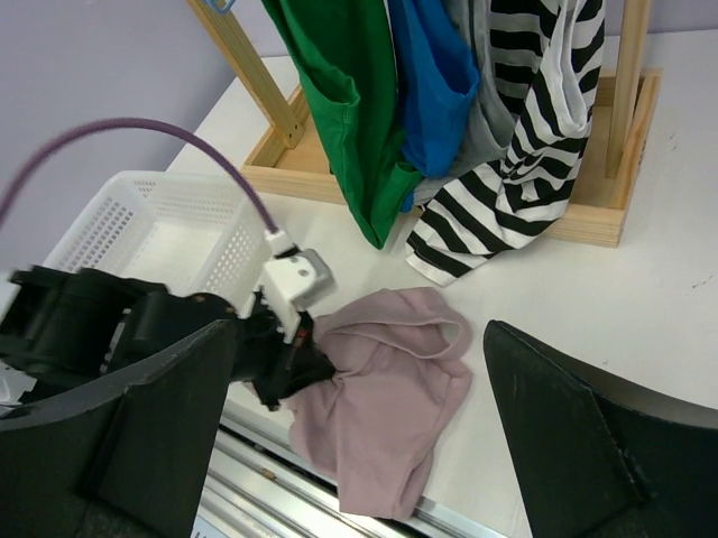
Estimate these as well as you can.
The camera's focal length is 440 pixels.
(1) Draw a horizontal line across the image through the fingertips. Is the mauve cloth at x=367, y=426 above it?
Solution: No.
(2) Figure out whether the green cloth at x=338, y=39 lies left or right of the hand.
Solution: Left.
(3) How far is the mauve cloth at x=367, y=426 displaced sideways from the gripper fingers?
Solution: Right: 0.6 centimetres.
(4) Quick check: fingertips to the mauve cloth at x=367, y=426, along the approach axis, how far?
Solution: 9.1 centimetres.
